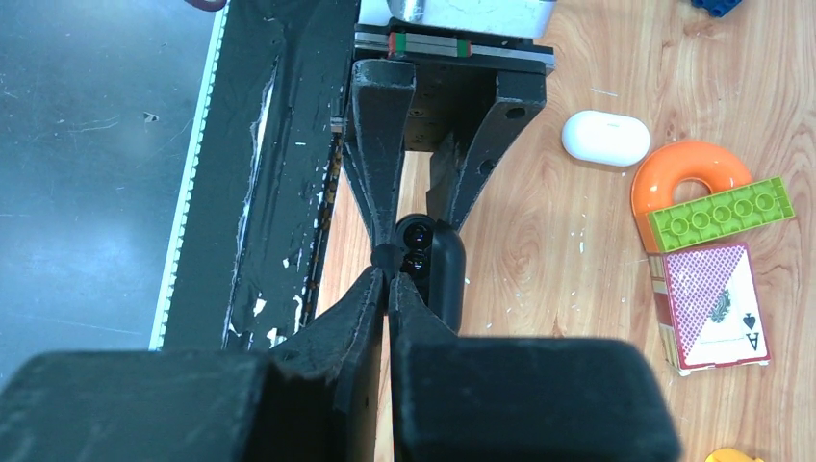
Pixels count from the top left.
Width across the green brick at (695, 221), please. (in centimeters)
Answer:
Just about 3.2 cm.
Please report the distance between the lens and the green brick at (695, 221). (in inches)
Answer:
Around 12.2 in.
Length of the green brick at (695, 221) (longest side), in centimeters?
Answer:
10.0 cm, roughly.
